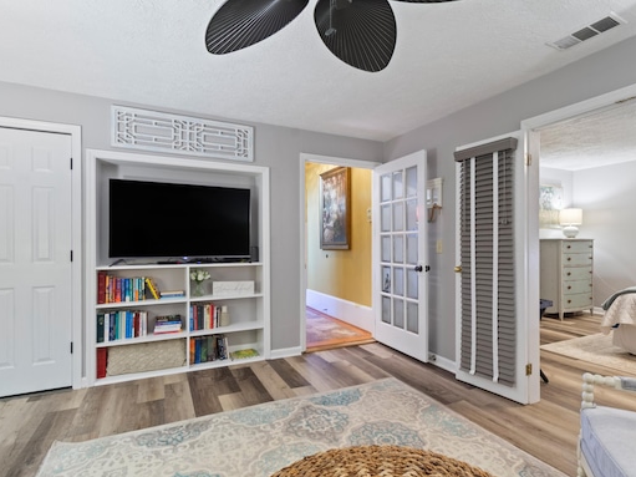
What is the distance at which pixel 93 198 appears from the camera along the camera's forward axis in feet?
10.0

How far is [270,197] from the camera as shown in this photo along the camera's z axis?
3.65m

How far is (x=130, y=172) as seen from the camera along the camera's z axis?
132 inches

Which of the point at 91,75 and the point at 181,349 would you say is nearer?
the point at 91,75

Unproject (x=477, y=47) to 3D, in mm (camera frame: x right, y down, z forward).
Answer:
(1005, -1193, 2151)

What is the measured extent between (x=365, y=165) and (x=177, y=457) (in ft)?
10.7

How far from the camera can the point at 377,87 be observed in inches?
109

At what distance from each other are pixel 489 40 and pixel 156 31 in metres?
1.97

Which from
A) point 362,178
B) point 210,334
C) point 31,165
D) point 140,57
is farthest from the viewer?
point 362,178

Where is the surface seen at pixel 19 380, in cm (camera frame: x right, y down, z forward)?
(-230, 110, 285)

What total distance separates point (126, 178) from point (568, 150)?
538cm

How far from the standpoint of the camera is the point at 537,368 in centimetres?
248

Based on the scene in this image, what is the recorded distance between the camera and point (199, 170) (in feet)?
11.6

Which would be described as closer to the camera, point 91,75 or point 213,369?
point 91,75

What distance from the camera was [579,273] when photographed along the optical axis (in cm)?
518

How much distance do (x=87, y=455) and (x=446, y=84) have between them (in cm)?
336

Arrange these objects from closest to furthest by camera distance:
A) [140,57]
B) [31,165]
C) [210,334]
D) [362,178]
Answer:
1. [140,57]
2. [31,165]
3. [210,334]
4. [362,178]

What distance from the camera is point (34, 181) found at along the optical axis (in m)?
2.91

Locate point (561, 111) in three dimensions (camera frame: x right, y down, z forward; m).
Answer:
(1.66, -0.86, 2.28)

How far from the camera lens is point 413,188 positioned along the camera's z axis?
11.6 feet

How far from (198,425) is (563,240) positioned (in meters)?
5.42

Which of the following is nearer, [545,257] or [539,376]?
[539,376]

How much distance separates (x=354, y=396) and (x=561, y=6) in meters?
2.74
